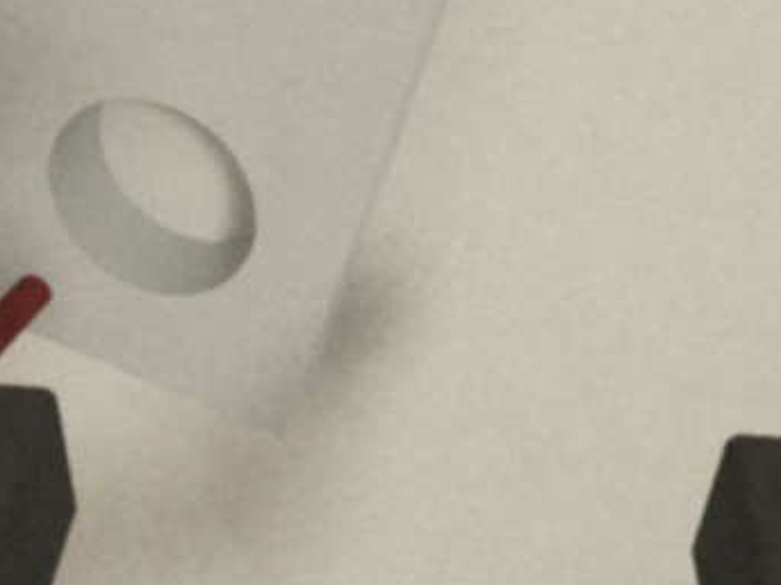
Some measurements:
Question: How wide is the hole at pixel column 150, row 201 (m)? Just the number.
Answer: 0.046

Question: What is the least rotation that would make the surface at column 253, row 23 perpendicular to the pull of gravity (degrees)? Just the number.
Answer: 0

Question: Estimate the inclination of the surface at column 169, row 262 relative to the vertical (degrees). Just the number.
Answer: 0

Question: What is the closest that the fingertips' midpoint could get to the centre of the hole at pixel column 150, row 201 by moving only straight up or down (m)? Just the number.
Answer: 0.081

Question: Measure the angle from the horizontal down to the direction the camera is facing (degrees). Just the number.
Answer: 54

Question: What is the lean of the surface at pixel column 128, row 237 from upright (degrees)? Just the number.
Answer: 0

